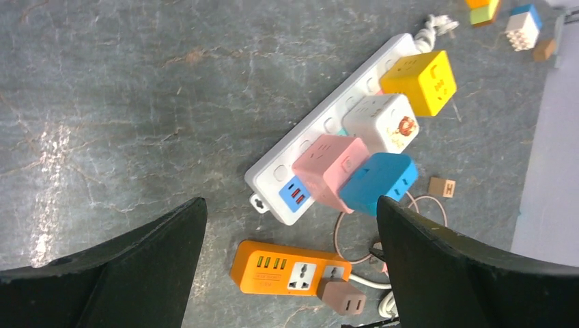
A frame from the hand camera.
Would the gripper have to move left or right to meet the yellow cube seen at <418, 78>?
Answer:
right
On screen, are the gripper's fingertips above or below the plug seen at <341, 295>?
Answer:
above
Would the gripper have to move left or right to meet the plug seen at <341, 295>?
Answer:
right
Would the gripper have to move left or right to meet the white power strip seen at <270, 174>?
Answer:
left
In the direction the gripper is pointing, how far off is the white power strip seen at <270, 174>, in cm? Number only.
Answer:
11.2
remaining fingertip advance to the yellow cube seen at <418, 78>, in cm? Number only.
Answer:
20.7
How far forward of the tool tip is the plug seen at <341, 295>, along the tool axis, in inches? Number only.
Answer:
0.8
